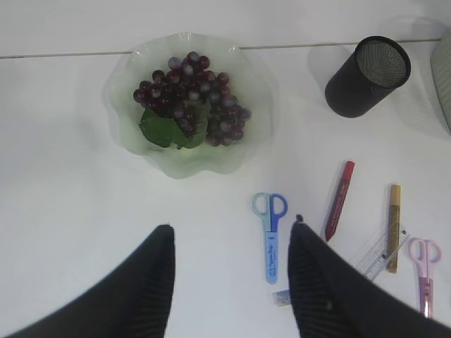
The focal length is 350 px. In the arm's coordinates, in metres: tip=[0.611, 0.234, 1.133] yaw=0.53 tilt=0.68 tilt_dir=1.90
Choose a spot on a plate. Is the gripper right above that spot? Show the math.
Plate: at (127, 98)
Going straight down, the gripper lands at: (184, 259)
Error right in the picture: about -0.087 m
Error up in the picture: about 0.207 m
Picture right, in the arm's axes = (cos(yaw), sin(yaw)) = (cos(0.53), sin(0.53)) = (0.863, 0.506)
Picture up, in the arm's axes = (-sin(yaw), cos(yaw)) = (-0.506, 0.863)
Move = error right * picture right + error up * picture up = -0.087 * (0.863, 0.506) + 0.207 * (-0.506, 0.863) = (-0.180, 0.135) m
Goal = tip + move = (0.611, 0.234) + (-0.180, 0.135) = (0.431, 0.369) m
Length of the move = sqrt((-0.180)^2 + 0.135^2) = 0.225 m
Lined up (within 0.02 m)? 0.225 >= 0.02, so no
